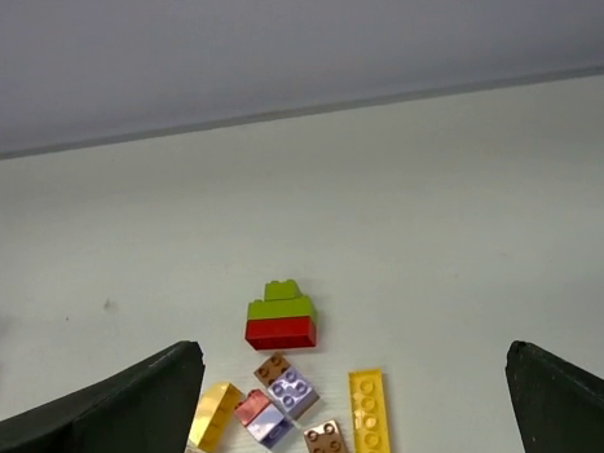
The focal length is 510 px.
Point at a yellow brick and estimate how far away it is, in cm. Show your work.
Location: (371, 431)
Endpoints: (353, 425), (387, 422)
Size in pixels = sqrt((387 - 353)^2 + (425 - 422)^2) = 34 px
Physical size: about 3.0 cm
Distance = focal length * physical size / size in pixels = 510 * 3.0 / 34 = 45.0 cm
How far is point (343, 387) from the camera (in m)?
0.48
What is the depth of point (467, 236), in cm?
53.5
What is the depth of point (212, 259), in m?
0.58
